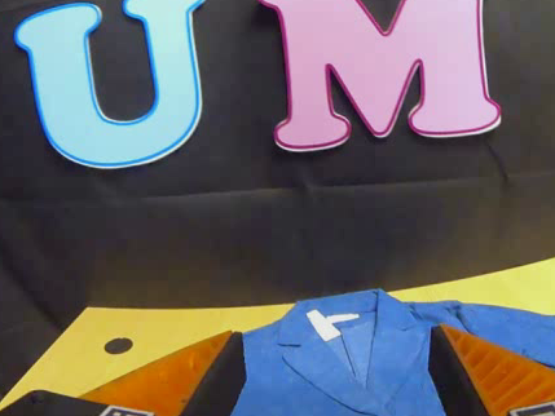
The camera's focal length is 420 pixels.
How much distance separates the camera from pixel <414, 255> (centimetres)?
72.3 centimetres
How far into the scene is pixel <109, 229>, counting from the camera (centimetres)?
74.9 centimetres
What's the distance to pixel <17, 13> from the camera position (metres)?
0.556 metres
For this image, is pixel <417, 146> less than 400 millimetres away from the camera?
no
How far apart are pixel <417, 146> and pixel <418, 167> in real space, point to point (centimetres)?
4.1 centimetres
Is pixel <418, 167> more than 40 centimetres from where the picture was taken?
yes
